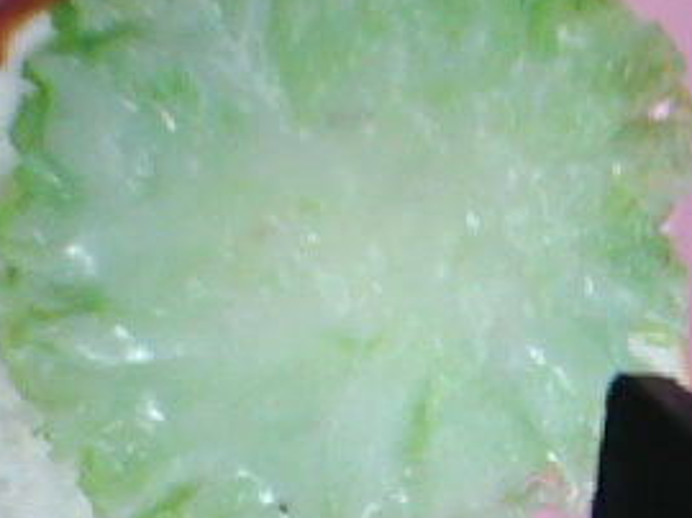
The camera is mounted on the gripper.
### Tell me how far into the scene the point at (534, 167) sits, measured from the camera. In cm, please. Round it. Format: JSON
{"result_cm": 20}

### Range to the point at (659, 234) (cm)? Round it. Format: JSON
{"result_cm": 22}

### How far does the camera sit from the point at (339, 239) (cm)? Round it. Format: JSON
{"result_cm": 20}

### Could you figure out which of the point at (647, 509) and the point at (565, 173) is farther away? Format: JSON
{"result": "point at (565, 173)"}

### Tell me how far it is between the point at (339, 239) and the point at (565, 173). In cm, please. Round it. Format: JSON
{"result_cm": 4}

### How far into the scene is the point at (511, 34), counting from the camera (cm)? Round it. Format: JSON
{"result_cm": 20}

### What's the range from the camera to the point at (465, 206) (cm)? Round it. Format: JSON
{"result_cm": 20}

